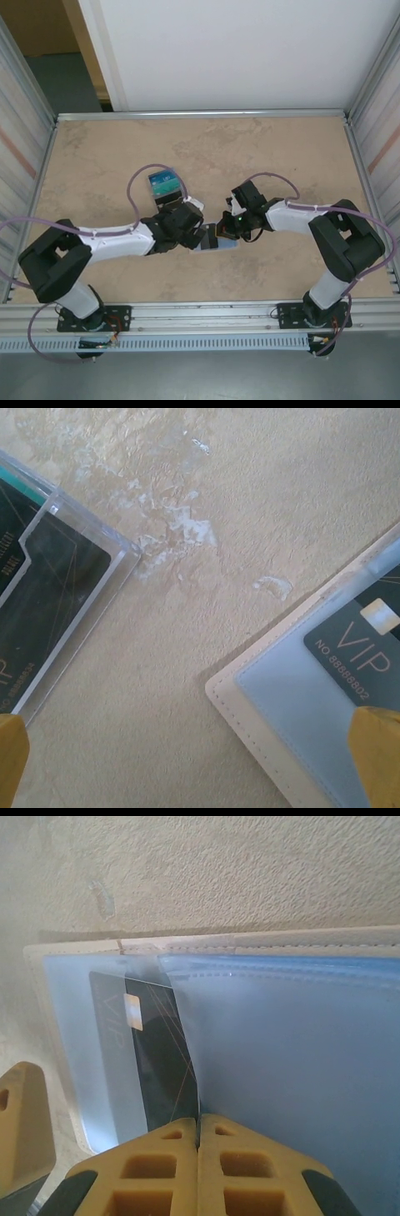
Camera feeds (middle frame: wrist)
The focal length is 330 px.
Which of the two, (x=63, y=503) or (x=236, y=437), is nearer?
(x=63, y=503)

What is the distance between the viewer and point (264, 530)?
142 mm

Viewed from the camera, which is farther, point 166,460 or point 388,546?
point 166,460

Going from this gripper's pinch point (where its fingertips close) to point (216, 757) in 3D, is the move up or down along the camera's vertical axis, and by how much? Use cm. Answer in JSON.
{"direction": "down", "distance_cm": 2.5}

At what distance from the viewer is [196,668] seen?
0.136 meters

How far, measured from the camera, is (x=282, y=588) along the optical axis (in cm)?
13.5

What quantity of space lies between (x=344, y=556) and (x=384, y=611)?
28 mm

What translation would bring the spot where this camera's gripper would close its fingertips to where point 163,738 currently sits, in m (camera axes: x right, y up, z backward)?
(-0.010, -0.020, -0.040)

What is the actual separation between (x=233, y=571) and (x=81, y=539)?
65mm

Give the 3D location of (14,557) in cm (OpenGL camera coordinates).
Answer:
(-7.1, 1.9, -11.8)

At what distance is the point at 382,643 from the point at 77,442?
0.577ft

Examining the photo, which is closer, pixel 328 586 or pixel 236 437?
pixel 328 586

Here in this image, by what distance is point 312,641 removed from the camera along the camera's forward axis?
0.415 ft

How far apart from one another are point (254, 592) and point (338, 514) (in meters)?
0.047

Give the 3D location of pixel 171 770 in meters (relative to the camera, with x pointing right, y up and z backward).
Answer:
(-0.011, -0.065, -0.130)

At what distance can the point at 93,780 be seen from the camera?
136mm

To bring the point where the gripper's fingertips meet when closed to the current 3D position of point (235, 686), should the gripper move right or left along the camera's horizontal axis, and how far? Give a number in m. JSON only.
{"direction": "right", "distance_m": 0.019}

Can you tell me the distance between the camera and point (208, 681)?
0.134m

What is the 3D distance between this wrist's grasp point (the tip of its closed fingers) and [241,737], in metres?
0.043

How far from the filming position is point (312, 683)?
0.126 m

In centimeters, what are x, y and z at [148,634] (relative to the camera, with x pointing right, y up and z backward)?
(-2.3, -1.2, -14.4)

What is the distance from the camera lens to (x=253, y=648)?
0.437ft

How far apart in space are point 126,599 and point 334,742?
4.01 inches

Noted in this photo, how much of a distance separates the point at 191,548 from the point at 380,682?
0.091m

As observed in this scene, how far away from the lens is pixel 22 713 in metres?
0.144
